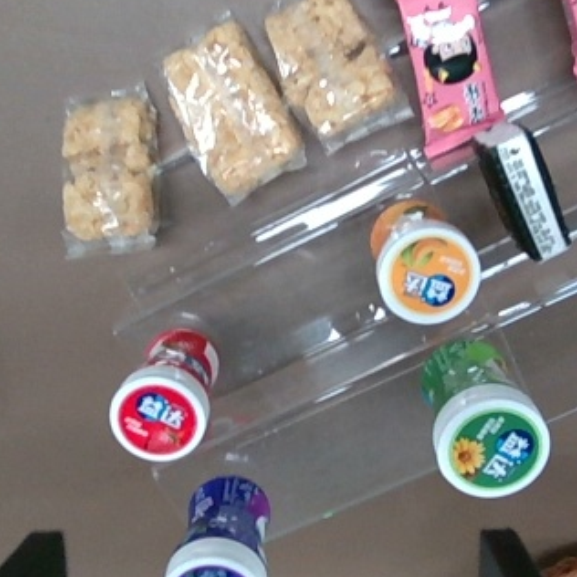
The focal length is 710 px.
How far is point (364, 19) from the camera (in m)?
0.469
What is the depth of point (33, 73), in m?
0.506
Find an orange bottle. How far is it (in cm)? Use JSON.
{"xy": [426, 262], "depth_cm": 37.1}
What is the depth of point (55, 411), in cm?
58.6
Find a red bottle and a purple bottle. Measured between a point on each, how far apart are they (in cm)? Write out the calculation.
Red bottle: at (163, 395), depth ≈ 39.4 cm
Purple bottle: at (220, 559), depth ≈ 35.7 cm
Difference across the image ≈ 8.7 cm
Depth difference = 39.4 - 35.7 = 3.7 cm
Distance = √(difference across the image² + depth difference²) = √(8.7² + 3.7²) = 9.5 cm
